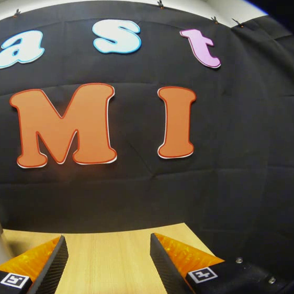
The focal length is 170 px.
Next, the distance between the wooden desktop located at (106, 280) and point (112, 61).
850mm.
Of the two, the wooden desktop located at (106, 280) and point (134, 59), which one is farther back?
Point (134, 59).
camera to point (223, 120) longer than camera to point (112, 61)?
Yes.
